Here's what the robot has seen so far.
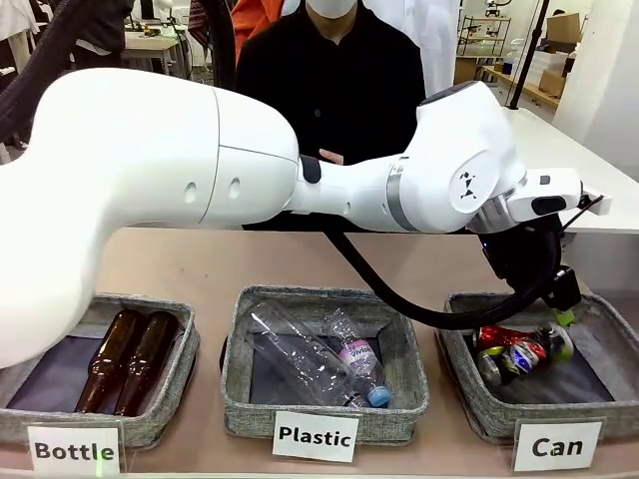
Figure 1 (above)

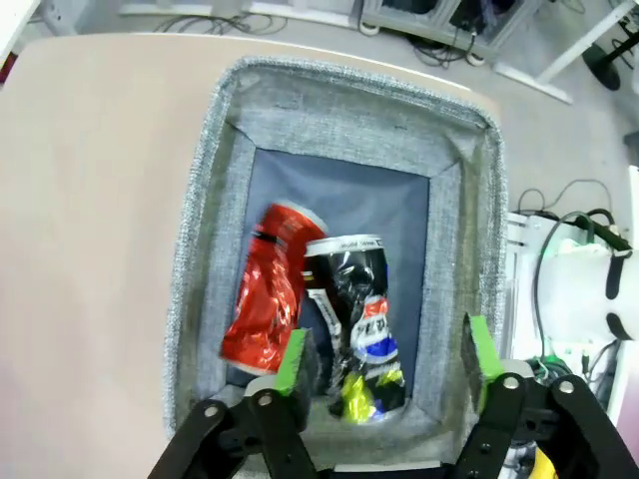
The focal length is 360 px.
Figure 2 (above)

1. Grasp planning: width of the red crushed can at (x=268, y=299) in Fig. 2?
0.046 meters.
